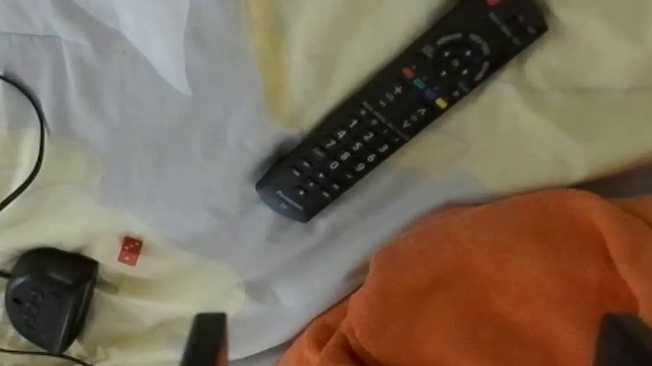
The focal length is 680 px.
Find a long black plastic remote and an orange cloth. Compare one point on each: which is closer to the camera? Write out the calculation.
Long black plastic remote: pixel (492, 24), depth ~ 39.1 cm
Orange cloth: pixel (447, 358), depth ~ 44.1 cm
Depths: 39.1 < 44.1
Closer: long black plastic remote
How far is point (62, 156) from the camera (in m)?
0.519
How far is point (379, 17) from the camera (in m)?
0.414
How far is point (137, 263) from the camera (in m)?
0.556
